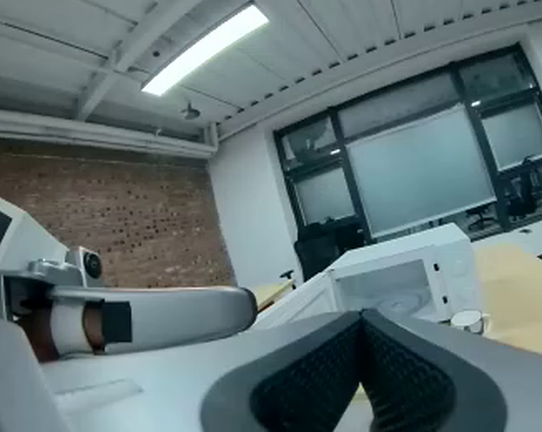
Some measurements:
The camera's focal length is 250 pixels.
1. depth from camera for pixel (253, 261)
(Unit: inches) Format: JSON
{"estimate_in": 151.3}
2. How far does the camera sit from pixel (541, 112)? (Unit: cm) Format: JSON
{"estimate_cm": 157.5}
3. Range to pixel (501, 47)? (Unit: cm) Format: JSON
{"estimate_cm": 175.0}
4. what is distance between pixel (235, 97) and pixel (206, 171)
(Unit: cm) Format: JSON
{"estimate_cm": 130.0}
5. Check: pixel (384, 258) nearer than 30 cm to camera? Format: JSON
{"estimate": false}
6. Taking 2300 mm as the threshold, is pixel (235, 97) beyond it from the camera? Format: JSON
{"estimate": true}
